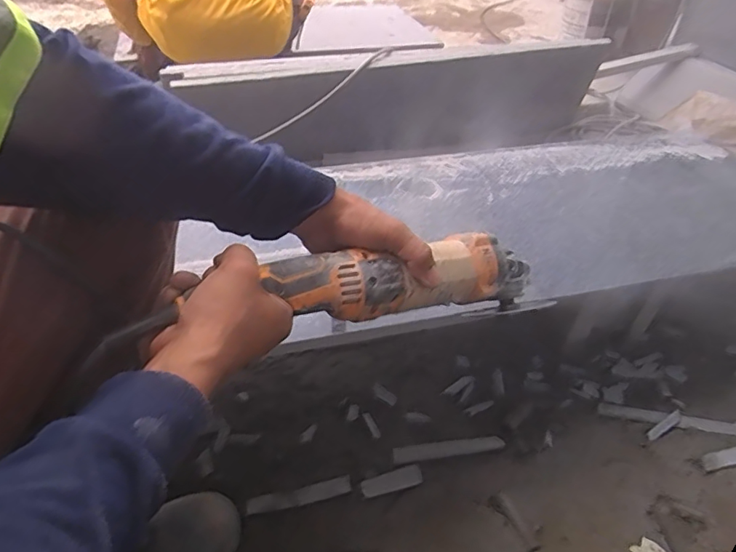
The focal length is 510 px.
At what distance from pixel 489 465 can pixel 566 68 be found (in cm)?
101.1

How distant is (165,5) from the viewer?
1.279m

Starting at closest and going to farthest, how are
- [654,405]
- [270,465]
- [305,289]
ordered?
[305,289]
[270,465]
[654,405]

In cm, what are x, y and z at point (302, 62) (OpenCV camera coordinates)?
(-14.7, -47.6, 114.3)

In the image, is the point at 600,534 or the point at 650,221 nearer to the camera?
the point at 600,534

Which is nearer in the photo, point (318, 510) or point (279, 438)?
point (318, 510)

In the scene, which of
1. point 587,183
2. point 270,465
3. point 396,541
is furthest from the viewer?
point 587,183

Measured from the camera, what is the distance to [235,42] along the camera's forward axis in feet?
4.452

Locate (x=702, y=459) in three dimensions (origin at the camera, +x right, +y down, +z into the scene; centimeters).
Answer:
(44.4, 24.3, 68.0)

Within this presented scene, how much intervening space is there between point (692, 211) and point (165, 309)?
78.0 cm

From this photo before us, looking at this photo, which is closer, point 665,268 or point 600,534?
point 600,534

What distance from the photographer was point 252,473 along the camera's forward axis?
2.154ft

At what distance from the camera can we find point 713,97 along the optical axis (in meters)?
1.410

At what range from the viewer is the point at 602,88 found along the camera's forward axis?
1.787 metres

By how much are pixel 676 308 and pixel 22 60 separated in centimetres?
94.9

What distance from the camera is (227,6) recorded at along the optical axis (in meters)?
1.335

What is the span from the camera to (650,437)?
706mm

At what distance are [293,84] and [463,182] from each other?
49.2cm

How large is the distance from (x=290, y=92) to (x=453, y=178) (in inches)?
18.25

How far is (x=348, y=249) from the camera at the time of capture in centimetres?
46.7

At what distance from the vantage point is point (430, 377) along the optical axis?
2.563 ft

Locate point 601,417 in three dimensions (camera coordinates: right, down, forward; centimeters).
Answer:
(33.3, 20.2, 72.9)

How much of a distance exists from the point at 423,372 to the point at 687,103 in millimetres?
1254
